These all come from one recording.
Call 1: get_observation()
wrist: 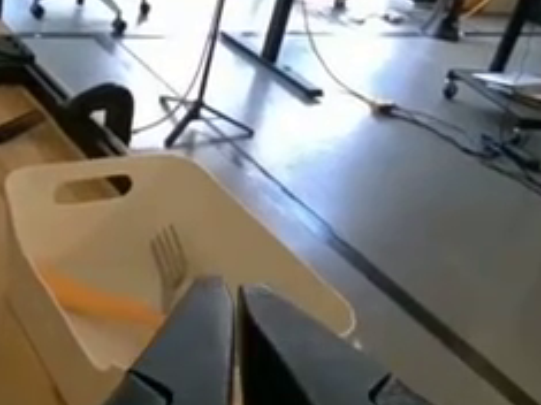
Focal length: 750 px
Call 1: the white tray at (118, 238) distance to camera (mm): 505
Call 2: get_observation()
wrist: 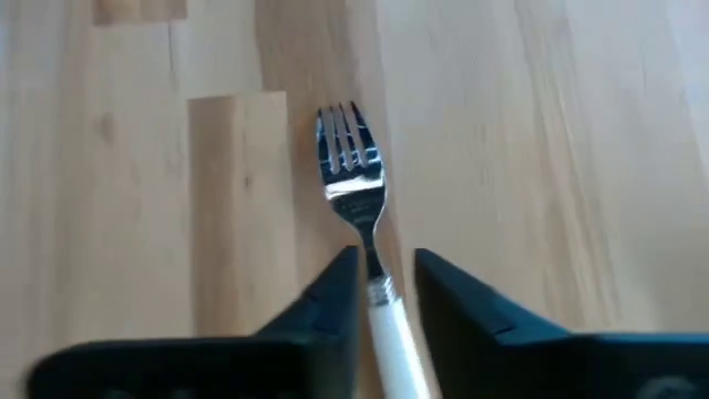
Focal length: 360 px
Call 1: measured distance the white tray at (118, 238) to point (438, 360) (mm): 1640
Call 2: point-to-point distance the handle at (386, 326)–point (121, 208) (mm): 118
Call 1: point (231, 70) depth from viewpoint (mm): 3478
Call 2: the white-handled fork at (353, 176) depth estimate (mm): 135
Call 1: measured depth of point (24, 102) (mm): 703
